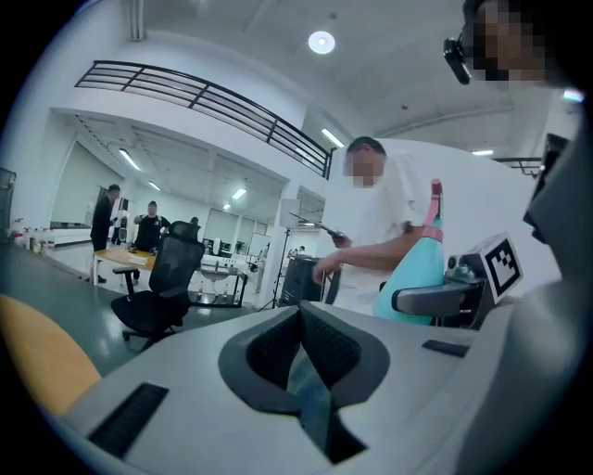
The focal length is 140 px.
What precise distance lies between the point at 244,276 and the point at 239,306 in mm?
521

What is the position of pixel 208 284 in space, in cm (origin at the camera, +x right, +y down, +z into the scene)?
(-143.7, 79.6, 195.2)

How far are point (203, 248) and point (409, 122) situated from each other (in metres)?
6.423

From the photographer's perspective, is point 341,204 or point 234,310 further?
point 341,204

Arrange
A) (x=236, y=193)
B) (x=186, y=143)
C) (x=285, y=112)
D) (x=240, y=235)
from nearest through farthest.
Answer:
(x=186, y=143) < (x=285, y=112) < (x=236, y=193) < (x=240, y=235)

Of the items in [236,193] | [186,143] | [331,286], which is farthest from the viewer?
[236,193]

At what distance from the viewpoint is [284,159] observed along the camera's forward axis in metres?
2.361

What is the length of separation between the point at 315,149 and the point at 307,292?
3.156 m

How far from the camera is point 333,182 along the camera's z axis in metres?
2.872

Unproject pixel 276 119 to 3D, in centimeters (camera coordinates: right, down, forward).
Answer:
(-42.1, -230.2, 230.6)

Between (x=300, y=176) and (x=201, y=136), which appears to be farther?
(x=300, y=176)

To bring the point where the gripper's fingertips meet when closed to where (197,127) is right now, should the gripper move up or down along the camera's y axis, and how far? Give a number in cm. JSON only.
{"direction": "up", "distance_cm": 159.3}

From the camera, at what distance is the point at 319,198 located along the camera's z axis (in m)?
2.982

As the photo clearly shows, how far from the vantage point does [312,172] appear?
276.5 cm

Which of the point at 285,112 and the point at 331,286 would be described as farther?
the point at 285,112

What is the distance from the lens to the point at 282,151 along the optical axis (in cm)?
233.0

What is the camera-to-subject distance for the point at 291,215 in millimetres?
1790

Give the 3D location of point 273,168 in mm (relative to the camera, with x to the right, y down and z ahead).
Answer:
(-409, -1135, 2242)

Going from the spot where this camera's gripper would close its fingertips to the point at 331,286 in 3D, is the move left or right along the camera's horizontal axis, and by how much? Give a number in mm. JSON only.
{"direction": "right", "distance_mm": 366}

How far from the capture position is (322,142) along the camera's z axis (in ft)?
15.479

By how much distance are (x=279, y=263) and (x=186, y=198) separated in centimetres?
557.1

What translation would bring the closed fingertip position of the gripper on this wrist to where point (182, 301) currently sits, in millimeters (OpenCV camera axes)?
(-765, 381, 601)

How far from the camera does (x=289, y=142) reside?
2.575 m

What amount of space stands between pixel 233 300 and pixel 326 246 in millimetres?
1886

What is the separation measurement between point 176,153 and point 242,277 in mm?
2912

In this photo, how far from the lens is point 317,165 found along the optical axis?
9.946ft

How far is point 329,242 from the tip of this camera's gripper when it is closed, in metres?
2.538
